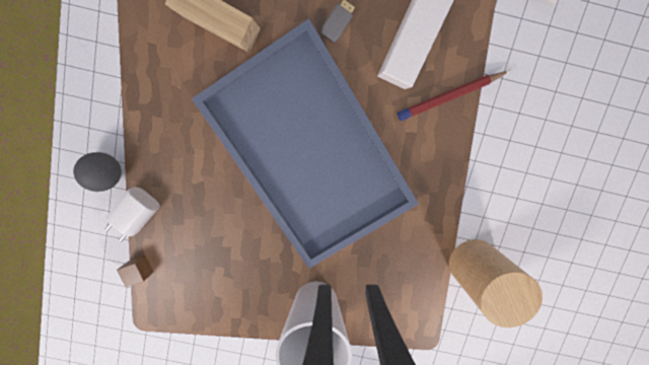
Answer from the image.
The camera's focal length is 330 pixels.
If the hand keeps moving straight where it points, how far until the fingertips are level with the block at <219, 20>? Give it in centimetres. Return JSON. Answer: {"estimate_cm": 19.6}
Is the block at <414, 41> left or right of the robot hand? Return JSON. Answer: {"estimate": "right"}
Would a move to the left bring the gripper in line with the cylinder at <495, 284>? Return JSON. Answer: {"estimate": false}
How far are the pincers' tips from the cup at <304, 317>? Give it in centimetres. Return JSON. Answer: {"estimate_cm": 19.1}
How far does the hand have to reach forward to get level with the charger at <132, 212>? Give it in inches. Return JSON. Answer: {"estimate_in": 8.2}
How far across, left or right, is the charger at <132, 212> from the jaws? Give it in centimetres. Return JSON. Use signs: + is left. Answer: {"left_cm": 21.9}
